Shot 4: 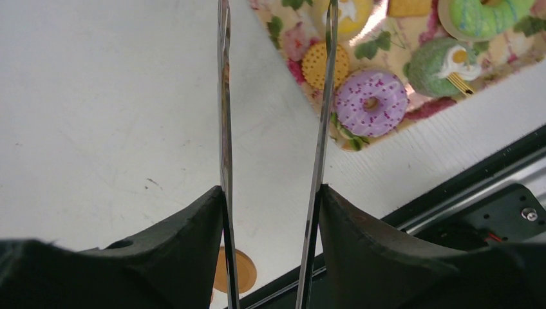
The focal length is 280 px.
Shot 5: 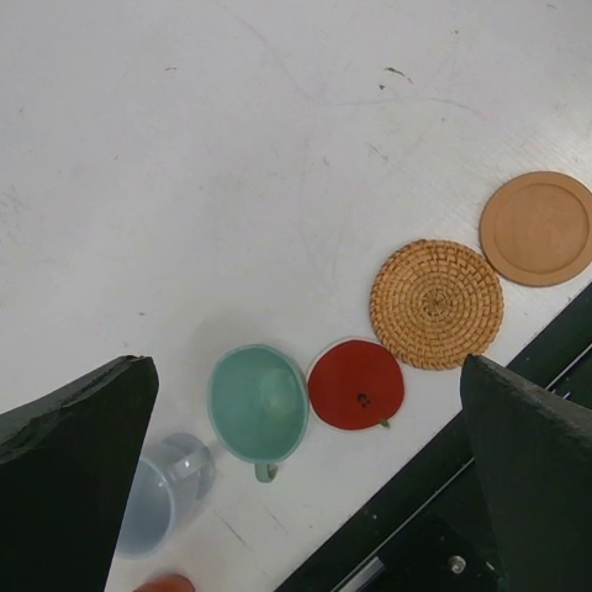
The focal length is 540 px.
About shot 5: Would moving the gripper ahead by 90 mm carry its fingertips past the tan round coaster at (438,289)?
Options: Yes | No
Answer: No
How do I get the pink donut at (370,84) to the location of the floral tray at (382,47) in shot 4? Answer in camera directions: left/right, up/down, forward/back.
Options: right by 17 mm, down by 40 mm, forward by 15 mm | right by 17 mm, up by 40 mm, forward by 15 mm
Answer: right by 17 mm, up by 40 mm, forward by 15 mm
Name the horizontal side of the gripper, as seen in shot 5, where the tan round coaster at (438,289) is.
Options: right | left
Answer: right
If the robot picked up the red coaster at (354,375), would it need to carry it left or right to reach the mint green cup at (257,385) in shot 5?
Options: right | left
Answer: left
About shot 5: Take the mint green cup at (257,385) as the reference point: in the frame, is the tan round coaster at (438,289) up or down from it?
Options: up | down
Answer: up
